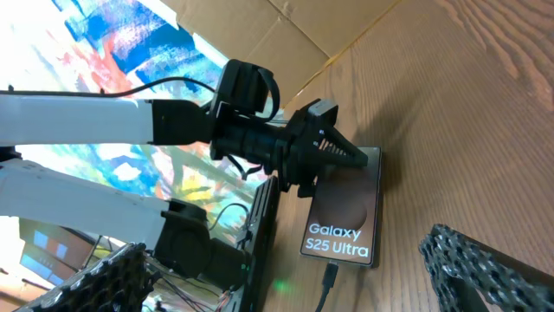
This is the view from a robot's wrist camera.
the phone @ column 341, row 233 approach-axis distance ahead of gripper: 175 mm
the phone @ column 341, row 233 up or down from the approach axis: down
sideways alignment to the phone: 73 mm to the right
